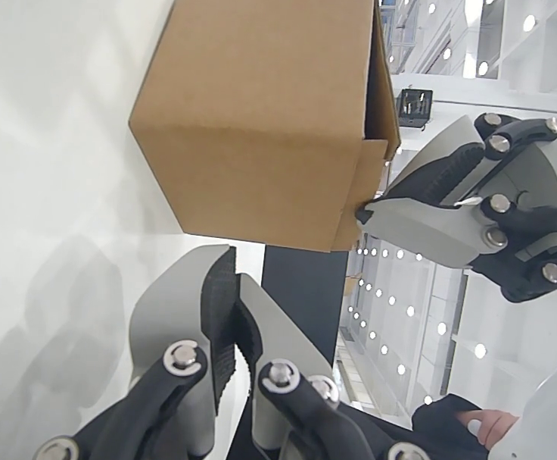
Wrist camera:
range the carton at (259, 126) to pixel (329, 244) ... 74 mm
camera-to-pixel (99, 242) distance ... 111 mm
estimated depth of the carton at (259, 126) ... 127 mm
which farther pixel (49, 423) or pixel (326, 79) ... pixel (326, 79)
